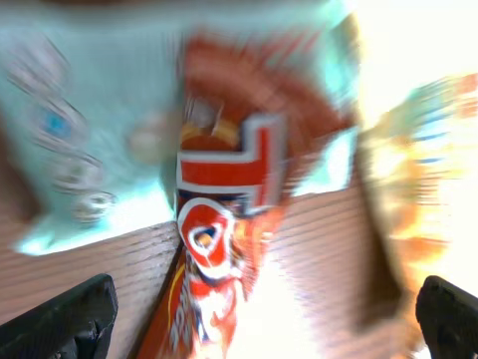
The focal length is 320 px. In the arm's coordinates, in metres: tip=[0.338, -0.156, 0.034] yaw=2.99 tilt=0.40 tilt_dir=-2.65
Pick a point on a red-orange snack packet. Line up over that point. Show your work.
Red-orange snack packet: pixel (217, 239)
Where the gripper would land: (242, 262)
Error right in the picture ≈ -0.010 m
Error up in the picture ≈ 0.010 m
Picture right, in the arm's axes = (cos(yaw), sin(yaw)) = (cos(2.99), sin(2.99)) = (-0.989, 0.151)
Picture up, in the arm's axes = (-sin(yaw), cos(yaw)) = (-0.151, -0.989)
Move = error right × picture right + error up × picture up = -0.010 × (-0.989, 0.151) + 0.010 × (-0.151, -0.989) = (0.008, -0.011) m
Goal = tip + move = (0.338, -0.156) + (0.008, -0.011) = (0.346, -0.167) m
Length of the move = √(0.008² + (-0.011)²) = 0.014 m
Lined up already (within 0.02 m)? 0.014 < 0.02, so yes
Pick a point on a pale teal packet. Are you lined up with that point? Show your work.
Pale teal packet: pixel (53, 130)
Where the gripper would land: (242, 262)
Error right in the picture ≈ -0.061 m
Error up in the picture ≈ 0.045 m
Picture right, in the arm's axes = (cos(yaw), sin(yaw)) = (cos(2.99), sin(2.99)) = (-0.989, 0.151)
Picture up, in the arm's axes = (-sin(yaw), cos(yaw)) = (-0.151, -0.989)
Move = error right × picture right + error up × picture up = -0.061 × (-0.989, 0.151) + 0.045 × (-0.151, -0.989) = (0.054, -0.054) m
Goal = tip + move = (0.338, -0.156) + (0.054, -0.054) = (0.392, -0.210) m
Length of the move = √(0.054² + (-0.054)²) = 0.076 m
Lined up (within 0.02 m)? 0.076 ≥ 0.02, so no
